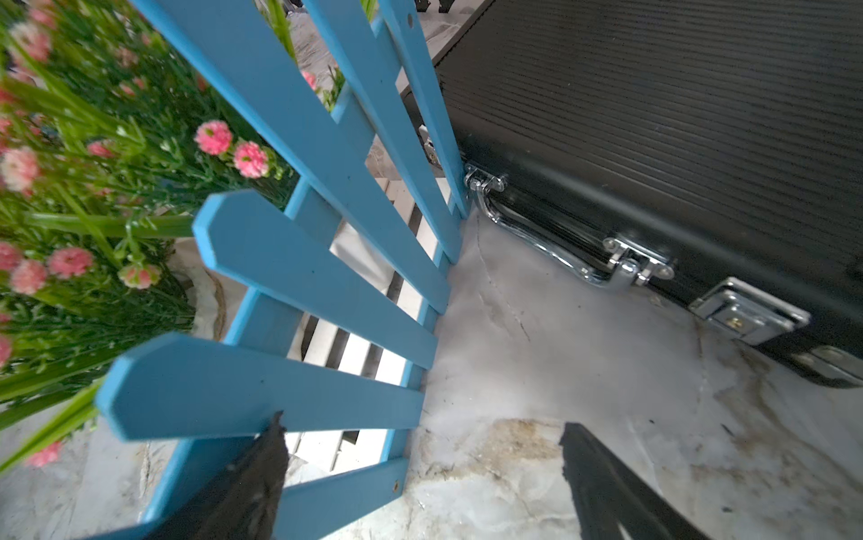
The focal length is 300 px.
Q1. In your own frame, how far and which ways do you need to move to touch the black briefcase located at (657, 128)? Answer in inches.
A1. 4.7 inches to the right, then 3.1 inches up, then 4.2 inches forward

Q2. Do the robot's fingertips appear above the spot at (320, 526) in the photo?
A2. yes

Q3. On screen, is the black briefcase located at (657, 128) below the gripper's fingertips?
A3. no

